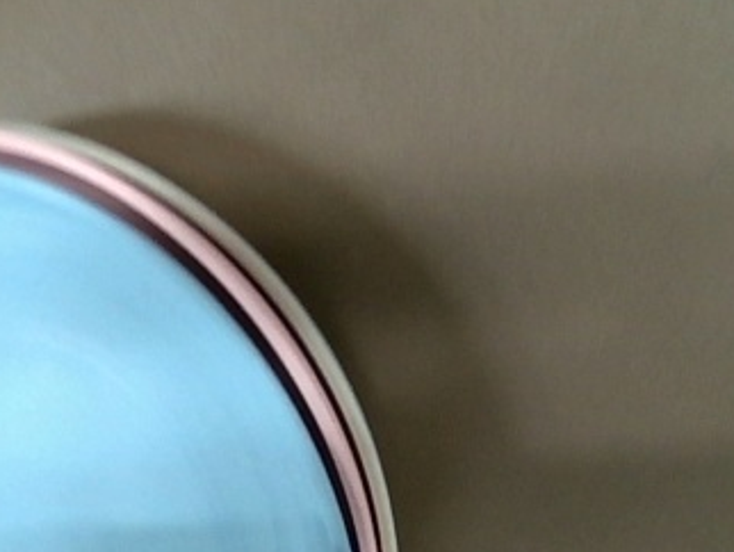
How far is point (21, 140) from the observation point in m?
0.175

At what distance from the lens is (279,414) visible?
173 mm

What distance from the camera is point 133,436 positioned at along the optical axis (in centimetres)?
18.8

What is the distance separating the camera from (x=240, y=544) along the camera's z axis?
0.605 feet

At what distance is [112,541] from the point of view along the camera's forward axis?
7.70 inches

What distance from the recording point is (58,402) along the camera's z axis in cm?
19.2

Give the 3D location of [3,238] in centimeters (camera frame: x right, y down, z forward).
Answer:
(-7.5, -0.8, 17.7)

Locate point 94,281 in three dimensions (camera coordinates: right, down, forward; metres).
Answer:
(-0.056, 0.001, 0.177)

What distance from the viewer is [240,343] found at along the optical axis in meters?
0.170

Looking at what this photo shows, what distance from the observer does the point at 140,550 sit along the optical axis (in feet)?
0.636

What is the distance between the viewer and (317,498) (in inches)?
6.79

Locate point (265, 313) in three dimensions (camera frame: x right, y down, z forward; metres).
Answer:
(-0.019, 0.007, 0.161)
